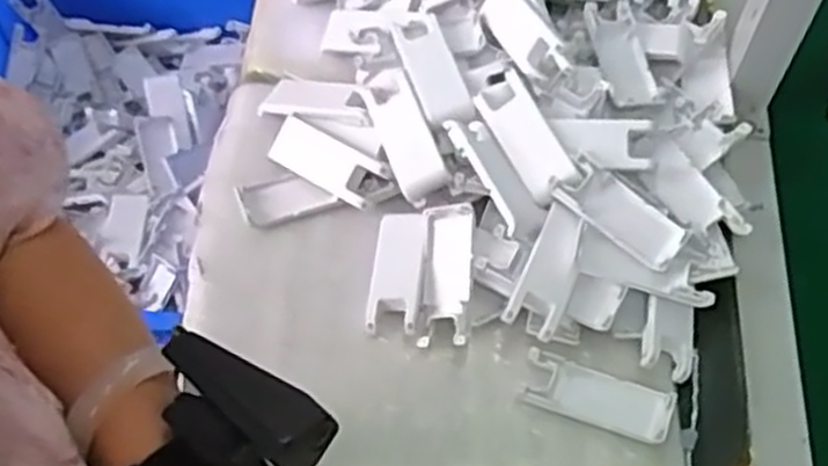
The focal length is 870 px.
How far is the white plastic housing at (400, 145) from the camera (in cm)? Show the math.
Opposite edges: (378, 73), (430, 195)
Actual size: about 10.2 cm
Size in the image = sqrt((430 - 378)^2 + (195 - 73)^2) = 133 px
Distance from the camera = focal length * actual size / size in the image = 870 * 10.2 / 133 = 66.7 cm
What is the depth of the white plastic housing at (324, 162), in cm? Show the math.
Opposite edges: (277, 134), (392, 196)
Actual size: about 10.4 cm
Size in the image = sqrt((392 - 277)^2 + (196 - 134)^2) = 131 px
Distance from the camera = focal length * actual size / size in the image = 870 * 10.4 / 131 = 69.1 cm
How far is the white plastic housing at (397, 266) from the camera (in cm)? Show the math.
Opposite edges: (391, 214), (374, 333)
Actual size: about 9.0 cm
Size in the image = sqrt((391 - 374)^2 + (333 - 214)^2) = 120 px
Distance from the camera = focal length * actual size / size in the image = 870 * 9.0 / 120 = 65.2 cm
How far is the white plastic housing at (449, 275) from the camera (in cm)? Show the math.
Opposite edges: (461, 203), (454, 345)
Actual size: about 10.4 cm
Size in the image = sqrt((461 - 454)^2 + (345 - 203)^2) = 142 px
Distance from the camera = focal length * actual size / size in the image = 870 * 10.4 / 142 = 63.7 cm
